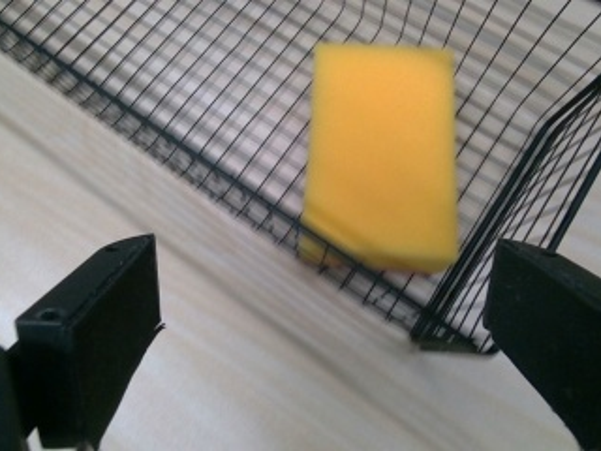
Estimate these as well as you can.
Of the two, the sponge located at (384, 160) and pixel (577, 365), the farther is the sponge located at (384, 160).
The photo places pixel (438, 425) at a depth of 189 mm.
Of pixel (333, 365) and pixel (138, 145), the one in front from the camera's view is pixel (333, 365).
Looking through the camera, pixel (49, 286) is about 204 mm away.
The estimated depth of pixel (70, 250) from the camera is 209 mm.
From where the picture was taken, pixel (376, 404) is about 191 mm away.
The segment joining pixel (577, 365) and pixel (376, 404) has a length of 135 mm.
